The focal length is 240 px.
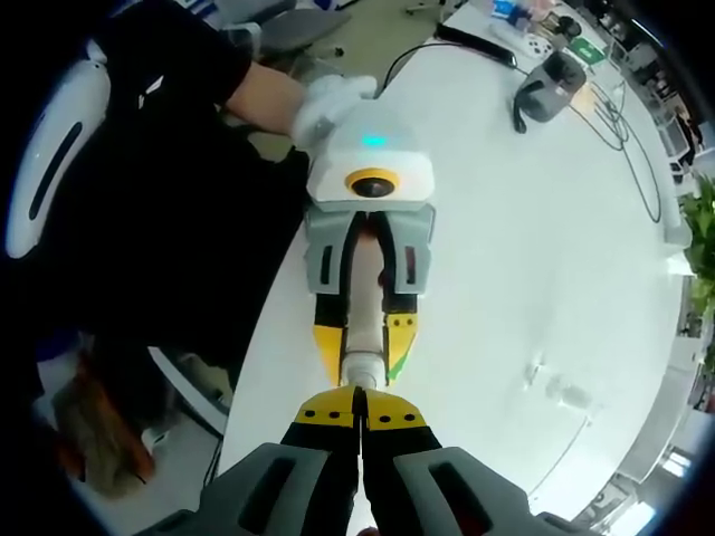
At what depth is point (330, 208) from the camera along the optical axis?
0.508 feet

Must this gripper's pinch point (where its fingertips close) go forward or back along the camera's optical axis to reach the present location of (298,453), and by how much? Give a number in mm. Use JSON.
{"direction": "back", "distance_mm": 75}

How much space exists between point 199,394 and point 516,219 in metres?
0.546

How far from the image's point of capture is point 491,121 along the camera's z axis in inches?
9.86

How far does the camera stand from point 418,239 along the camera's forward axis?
164 mm

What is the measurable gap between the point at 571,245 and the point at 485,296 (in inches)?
6.91

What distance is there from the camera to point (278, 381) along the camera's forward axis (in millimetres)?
238

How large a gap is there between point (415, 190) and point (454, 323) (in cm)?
16.5

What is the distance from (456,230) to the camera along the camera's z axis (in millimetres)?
245

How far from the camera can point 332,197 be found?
0.136 m

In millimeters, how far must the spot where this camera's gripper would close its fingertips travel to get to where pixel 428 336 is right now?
126

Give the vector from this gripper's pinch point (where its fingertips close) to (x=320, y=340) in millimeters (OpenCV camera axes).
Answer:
(-45, -11, 31)

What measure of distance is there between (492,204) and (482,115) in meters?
0.143

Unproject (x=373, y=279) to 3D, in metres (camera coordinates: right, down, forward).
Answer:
(0.006, 0.004, 0.241)

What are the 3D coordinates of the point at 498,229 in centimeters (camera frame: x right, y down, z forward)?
(15.4, -5.5, 24.5)

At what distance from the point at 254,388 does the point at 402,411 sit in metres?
0.229

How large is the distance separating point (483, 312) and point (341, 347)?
17.0cm

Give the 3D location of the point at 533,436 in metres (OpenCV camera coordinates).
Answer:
(0.259, 0.251, 0.238)

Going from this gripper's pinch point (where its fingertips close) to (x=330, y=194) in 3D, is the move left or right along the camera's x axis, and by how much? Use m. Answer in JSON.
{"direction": "left", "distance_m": 0.033}

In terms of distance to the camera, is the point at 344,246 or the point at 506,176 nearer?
the point at 344,246

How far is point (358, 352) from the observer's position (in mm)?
153

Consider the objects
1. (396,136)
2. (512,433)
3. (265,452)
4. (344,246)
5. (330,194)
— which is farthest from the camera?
(512,433)

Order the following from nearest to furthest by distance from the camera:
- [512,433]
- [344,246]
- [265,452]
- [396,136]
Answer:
[265,452]
[396,136]
[344,246]
[512,433]

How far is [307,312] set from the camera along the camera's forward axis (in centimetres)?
24.1

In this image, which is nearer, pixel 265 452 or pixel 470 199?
pixel 265 452

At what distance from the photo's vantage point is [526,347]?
0.242 m
